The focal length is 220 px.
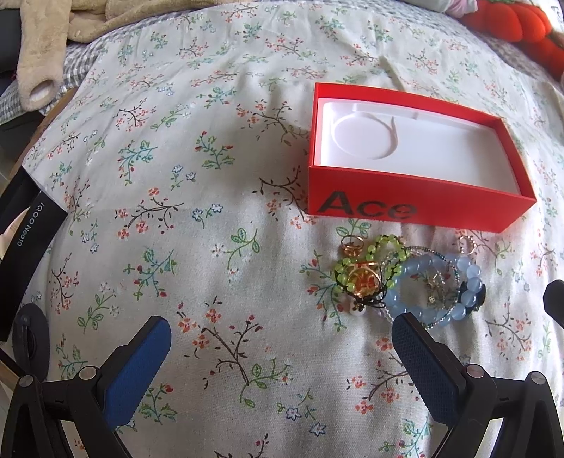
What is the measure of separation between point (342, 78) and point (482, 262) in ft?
0.842

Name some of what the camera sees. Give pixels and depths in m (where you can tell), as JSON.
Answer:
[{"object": "gold ring", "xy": [353, 245]}, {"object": "green beaded bracelet", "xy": [367, 268]}, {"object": "black phone box", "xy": [25, 243]}, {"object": "shallow red cardboard box", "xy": [420, 208], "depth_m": 0.164}, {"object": "floral-print bedspread", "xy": [197, 197], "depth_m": 0.196}, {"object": "pale blue round-bead bracelet", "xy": [434, 285]}]

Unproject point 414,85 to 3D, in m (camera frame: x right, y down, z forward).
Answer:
(0.168, -0.195, 0.259)

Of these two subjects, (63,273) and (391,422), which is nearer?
(391,422)

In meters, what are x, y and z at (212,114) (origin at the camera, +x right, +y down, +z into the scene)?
(-0.072, -0.127, 0.239)

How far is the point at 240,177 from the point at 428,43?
40.9 centimetres

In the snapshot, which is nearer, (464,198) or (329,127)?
(464,198)

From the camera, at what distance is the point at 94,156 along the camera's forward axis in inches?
8.90

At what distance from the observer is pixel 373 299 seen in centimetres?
15.6

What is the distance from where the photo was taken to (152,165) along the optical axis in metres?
0.214

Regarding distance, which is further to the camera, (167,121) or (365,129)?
(167,121)

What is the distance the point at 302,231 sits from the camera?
187 millimetres

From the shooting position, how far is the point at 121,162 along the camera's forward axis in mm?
217

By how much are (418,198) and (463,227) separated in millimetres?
65

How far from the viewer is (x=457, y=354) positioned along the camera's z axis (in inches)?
5.38

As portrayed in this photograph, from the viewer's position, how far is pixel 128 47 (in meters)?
0.349

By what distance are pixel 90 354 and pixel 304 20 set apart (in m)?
0.507

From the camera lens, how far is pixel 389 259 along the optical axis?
0.171 metres
